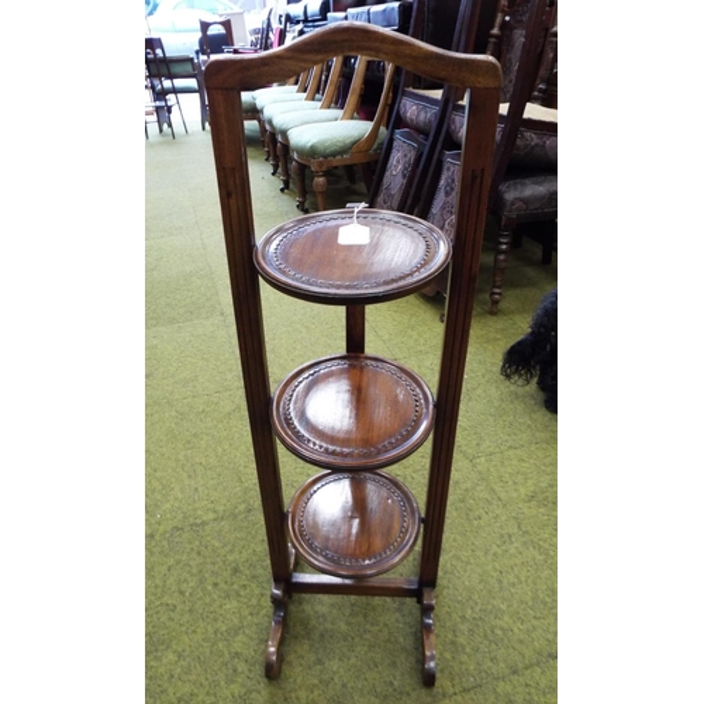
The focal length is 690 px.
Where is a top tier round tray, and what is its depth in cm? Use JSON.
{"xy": [352, 265], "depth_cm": 88.3}
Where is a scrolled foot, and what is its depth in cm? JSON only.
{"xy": [276, 634], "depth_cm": 115.1}
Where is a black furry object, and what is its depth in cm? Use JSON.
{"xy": [537, 352], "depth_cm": 166.8}
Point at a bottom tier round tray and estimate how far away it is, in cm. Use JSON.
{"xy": [354, 523], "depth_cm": 117.3}
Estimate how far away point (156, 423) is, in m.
1.638
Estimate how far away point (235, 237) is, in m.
0.846
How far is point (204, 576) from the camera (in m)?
1.285
